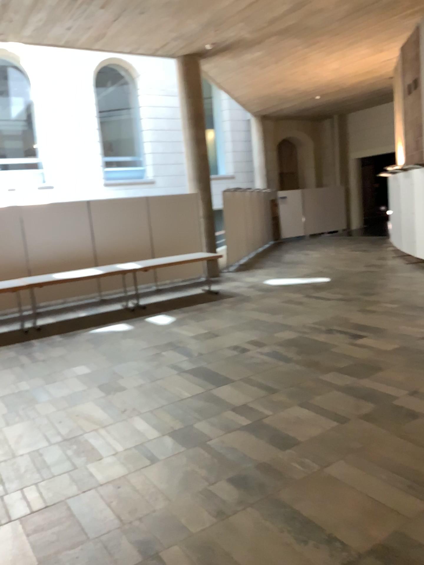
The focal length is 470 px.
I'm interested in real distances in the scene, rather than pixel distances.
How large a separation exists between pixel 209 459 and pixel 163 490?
15.4 inches

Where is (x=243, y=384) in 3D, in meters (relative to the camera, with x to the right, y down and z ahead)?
(0.28, 0.96, 4.21)

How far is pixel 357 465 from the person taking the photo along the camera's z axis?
2.76 metres

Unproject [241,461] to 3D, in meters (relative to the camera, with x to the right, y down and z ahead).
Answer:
(0.18, 1.14, 2.92)

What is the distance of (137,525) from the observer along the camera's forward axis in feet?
7.95

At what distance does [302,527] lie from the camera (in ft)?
7.49

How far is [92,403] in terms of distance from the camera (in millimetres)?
4062

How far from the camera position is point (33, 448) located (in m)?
3.38

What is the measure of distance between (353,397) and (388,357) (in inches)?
38.7

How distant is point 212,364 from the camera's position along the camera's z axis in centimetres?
484

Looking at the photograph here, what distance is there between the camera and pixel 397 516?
230 centimetres

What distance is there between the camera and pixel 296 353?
16.1 ft

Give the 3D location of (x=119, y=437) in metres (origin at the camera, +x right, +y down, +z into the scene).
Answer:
(-0.66, 1.16, 3.41)

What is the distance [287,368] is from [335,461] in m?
1.67

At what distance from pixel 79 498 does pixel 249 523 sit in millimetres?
1007

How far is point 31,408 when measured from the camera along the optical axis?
13.4 feet
